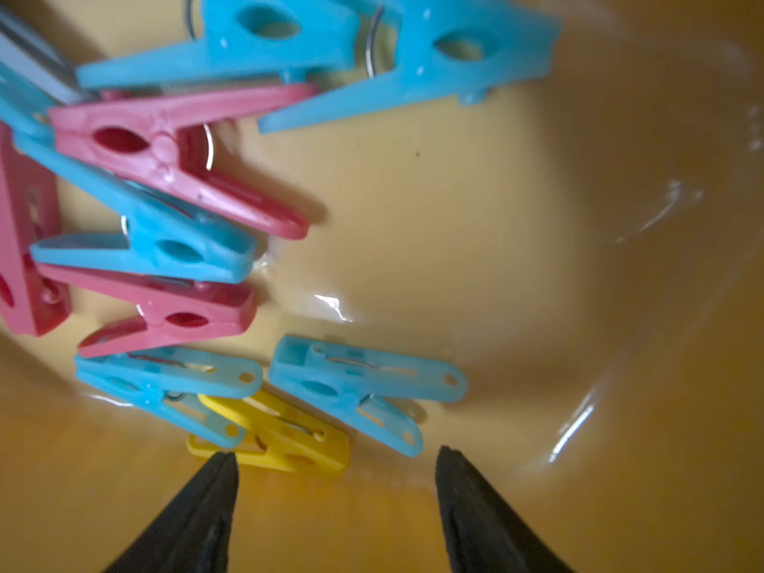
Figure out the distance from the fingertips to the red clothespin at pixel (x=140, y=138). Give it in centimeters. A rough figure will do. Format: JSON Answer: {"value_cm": 10}
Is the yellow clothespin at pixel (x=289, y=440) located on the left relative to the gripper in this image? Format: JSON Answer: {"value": true}
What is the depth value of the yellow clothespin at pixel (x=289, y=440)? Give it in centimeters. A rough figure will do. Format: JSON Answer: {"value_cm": 11}
